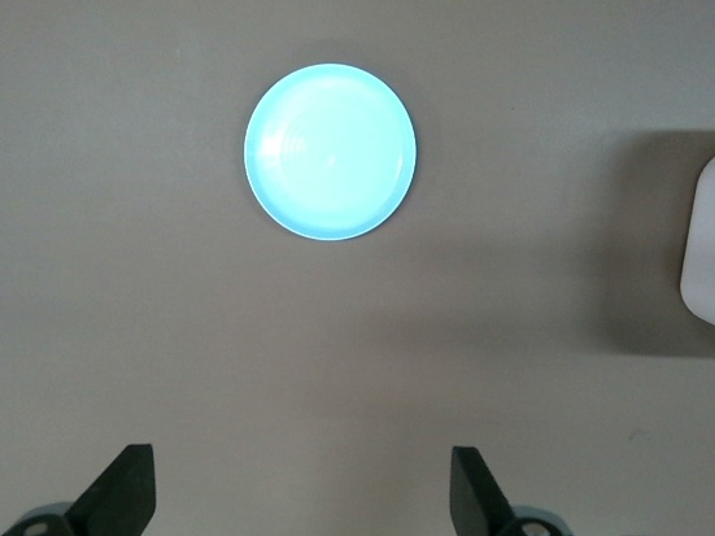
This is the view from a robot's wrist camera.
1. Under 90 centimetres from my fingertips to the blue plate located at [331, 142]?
Yes.
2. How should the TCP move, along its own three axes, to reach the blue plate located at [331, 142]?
Right by 0.7 centimetres, then up by 18.4 centimetres, then forward by 40.5 centimetres.
